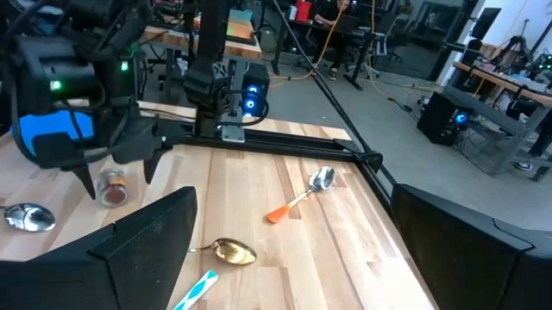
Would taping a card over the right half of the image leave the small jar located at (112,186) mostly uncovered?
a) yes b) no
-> a) yes
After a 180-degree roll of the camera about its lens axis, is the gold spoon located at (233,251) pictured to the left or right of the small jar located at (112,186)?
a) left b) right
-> a) left
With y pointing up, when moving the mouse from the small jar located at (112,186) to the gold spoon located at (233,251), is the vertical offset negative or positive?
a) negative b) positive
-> a) negative
